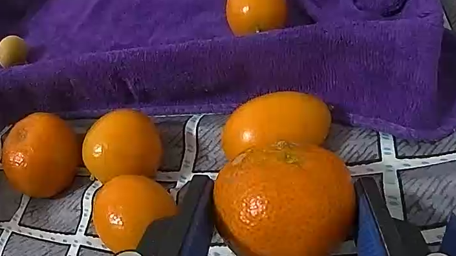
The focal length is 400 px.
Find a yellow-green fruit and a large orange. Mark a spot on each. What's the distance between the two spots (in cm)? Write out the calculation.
Yellow-green fruit: pixel (11, 52), depth ≈ 23.0 cm
Large orange: pixel (284, 201), depth ≈ 9.9 cm
Difference in the image plane ≈ 19.6 cm
Depth difference = 23.0 - 9.9 = 13.1 cm
Distance = √(difference in the image plane² + depth difference²) = √(19.6² + 13.1²) = 23.6 cm
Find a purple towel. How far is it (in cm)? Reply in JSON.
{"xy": [119, 11], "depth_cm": 26.4}
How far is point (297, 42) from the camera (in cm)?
15.6
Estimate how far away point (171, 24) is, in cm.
23.9
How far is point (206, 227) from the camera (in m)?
0.10
